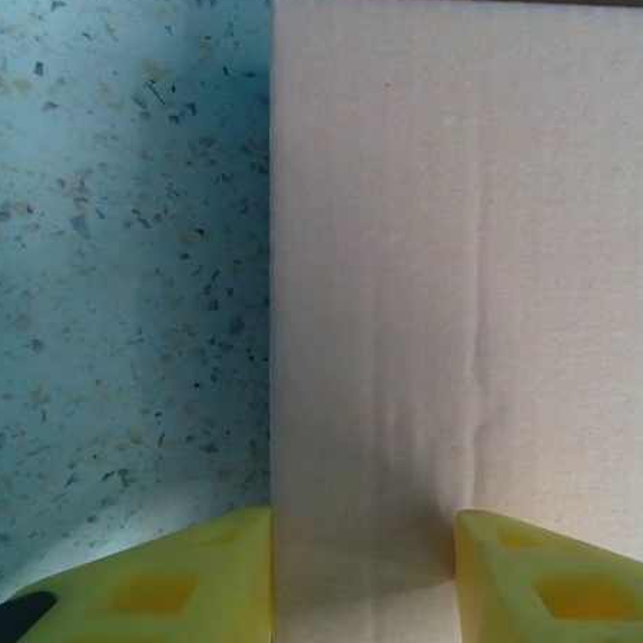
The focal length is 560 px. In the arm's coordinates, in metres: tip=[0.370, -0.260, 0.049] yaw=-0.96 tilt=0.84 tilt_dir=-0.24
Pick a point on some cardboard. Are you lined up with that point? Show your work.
Cardboard: at (546, 301)
Where the gripper would land if lowered straight down: (366, 537)
Offset right in the picture ≈ 0.022 m
Offset up in the picture ≈ 0.040 m
Picture right, in the arm's axes = (cos(yaw), sin(yaw)) = (cos(-0.96), sin(-0.96)) = (0.574, -0.819)
Picture up, in the arm's axes = (-sin(yaw), cos(yaw)) = (0.819, 0.574)
Move = offset right · picture right + offset up · picture up = 0.022 · (0.574, -0.819) + 0.040 · (0.819, 0.574) = (0.045, 0.005) m
Goal = tip + move = (0.370, -0.260) + (0.045, 0.005) = (0.415, -0.255) m
Length of the move = √(0.045² + 0.005²) = 0.045 m
Lined up (within 0.02 m)? 0.045 ≥ 0.02, so no
